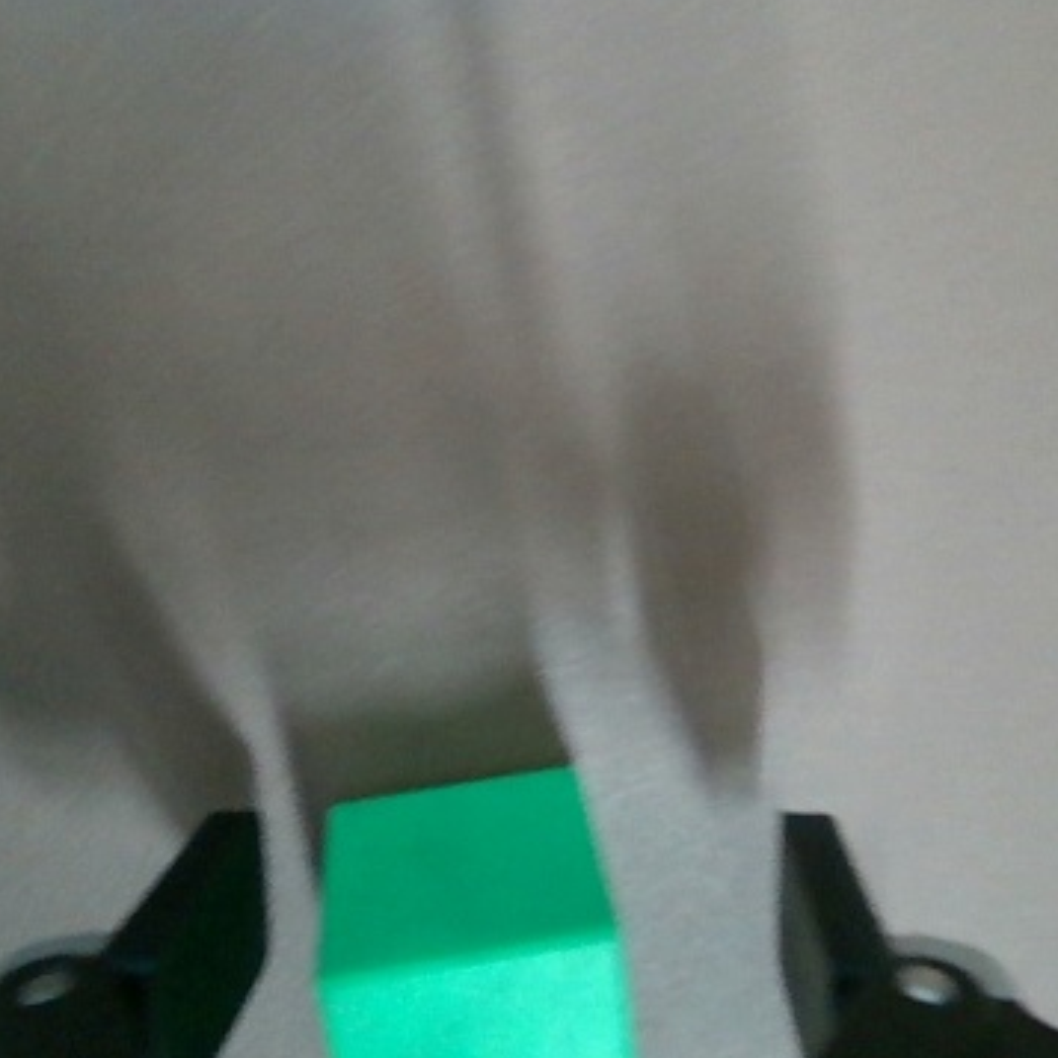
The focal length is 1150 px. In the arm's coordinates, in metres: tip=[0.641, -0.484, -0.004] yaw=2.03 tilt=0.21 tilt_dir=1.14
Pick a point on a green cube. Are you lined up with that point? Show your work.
Green cube: pixel (466, 970)
Where the gripper would land: (523, 909)
Offset right in the picture ≈ -0.009 m
Offset up in the picture ≈ 0.017 m, after correcting for the viewing angle (in raw pixels, the point is below the landing spot)
Picture right, in the arm's axes = (cos(yaw), sin(yaw)) = (cos(2.03), sin(2.03)) = (-0.443, 0.896)
Picture up, in the arm's axes = (-sin(yaw), cos(yaw)) = (-0.896, -0.443)
Move = offset right · picture right + offset up · picture up = -0.009 · (-0.443, 0.896) + 0.017 · (-0.896, -0.443) = (-0.011, -0.016) m
Goal = tip + move = (0.641, -0.484) + (-0.011, -0.016) = (0.630, -0.500) m
Distance to move = √((-0.011)² + (-0.016)²) = 0.019 m
Lined up (within 0.02 m)? 0.019 < 0.02, so yes
